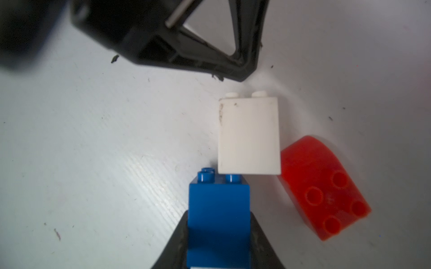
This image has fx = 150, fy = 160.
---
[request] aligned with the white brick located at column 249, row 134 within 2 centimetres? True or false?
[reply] False
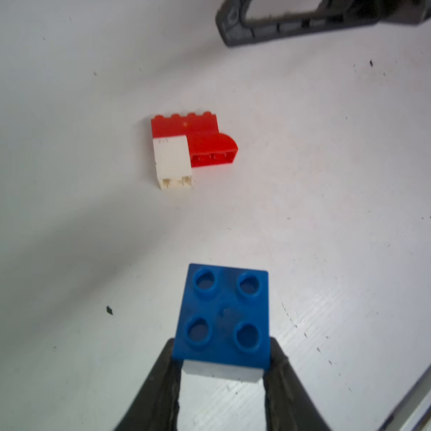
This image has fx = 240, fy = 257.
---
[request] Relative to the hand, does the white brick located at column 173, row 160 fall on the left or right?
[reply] Left
